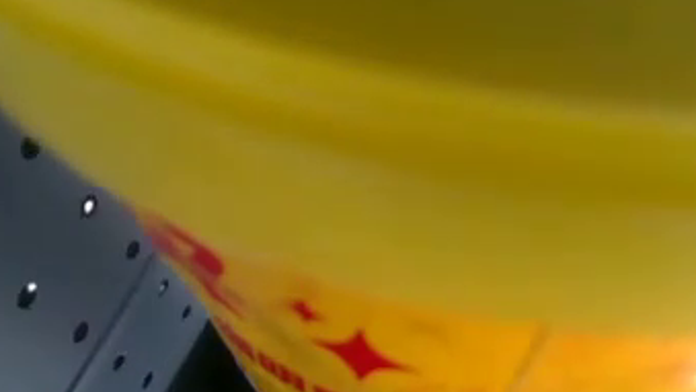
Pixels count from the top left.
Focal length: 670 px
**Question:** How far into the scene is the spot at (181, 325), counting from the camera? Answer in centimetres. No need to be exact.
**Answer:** about 21 cm

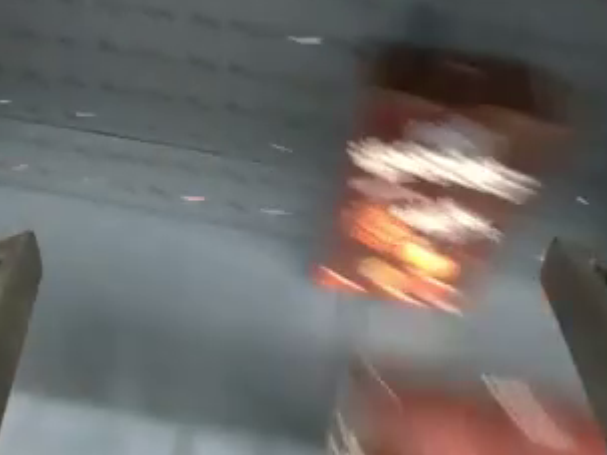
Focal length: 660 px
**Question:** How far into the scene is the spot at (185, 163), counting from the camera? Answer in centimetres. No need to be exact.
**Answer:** about 45 cm

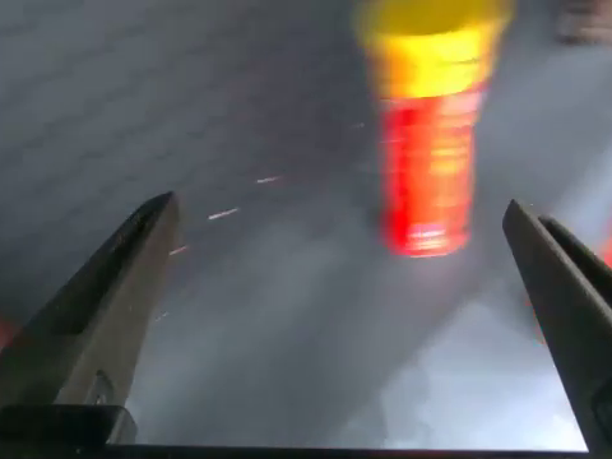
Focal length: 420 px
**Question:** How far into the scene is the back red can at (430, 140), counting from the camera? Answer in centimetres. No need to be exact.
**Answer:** about 27 cm

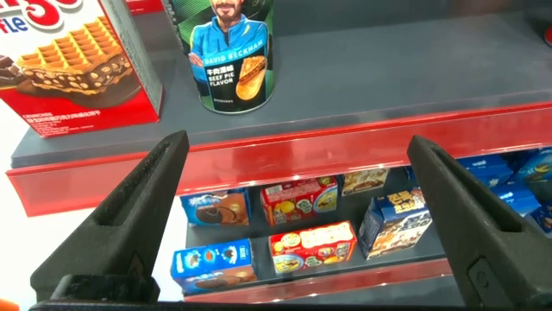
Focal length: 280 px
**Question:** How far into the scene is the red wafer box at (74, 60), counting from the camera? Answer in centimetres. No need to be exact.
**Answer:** about 18 cm

